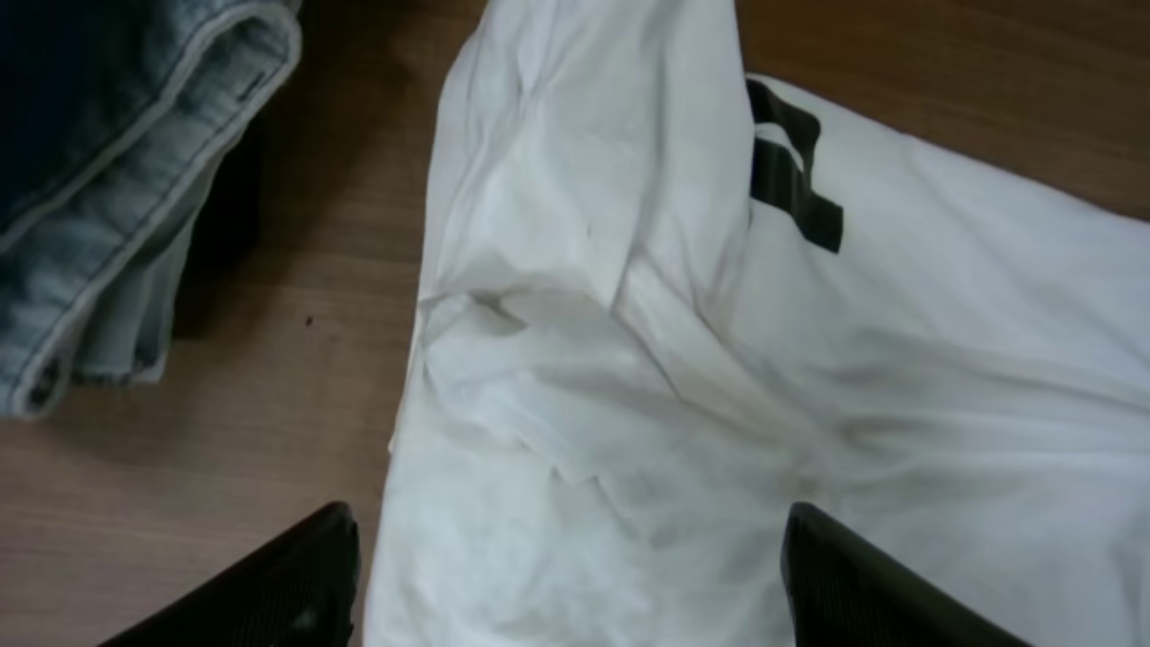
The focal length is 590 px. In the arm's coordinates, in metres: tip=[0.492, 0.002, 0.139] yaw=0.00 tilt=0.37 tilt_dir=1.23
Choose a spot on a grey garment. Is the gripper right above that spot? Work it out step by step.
Grey garment: at (198, 54)
Spot straight below the gripper: (530, 374)
Offset right in the image ~ -0.086 m
Offset up in the image ~ 0.095 m
Image right, in the arm's axes = (cos(yaw), sin(yaw)) = (cos(0.00), sin(0.00)) = (1.000, 0.000)
Image up, in the arm's axes = (-sin(yaw), cos(yaw)) = (0.000, 1.000)
Move = offset right * image right + offset up * image up = -0.086 * (1.000, 0.000) + 0.095 * (0.000, 1.000) = (-0.086, 0.095) m
Target = tip + move = (0.492, 0.002) + (-0.086, 0.095) = (0.406, 0.097) m
Length of the move = sqrt((-0.086)**2 + 0.095**2) = 0.128 m
Lined up (within 0.02 m)? 0.128 >= 0.02, so no
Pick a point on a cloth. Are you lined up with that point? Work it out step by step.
Cloth: at (696, 362)
Spot straight below the gripper: (530, 374)
Offset right in the image ~ 0.069 m
Offset up in the image ~ 0.002 m
Image right, in the arm's axes = (cos(yaw), sin(yaw)) = (cos(0.00), sin(0.00)) = (1.000, 0.000)
Image up, in the arm's axes = (-sin(yaw), cos(yaw)) = (0.000, 1.000)
Move = offset right * image right + offset up * image up = 0.069 * (1.000, 0.000) + 0.002 * (0.000, 1.000) = (0.069, 0.002) m
Target = tip + move = (0.492, 0.002) + (0.069, 0.002) = (0.561, 0.004) m
Length of the move = sqrt(0.069**2 + 0.002**2) = 0.069 m
Lined up (within 0.02 m)? 0.069 >= 0.02, so no
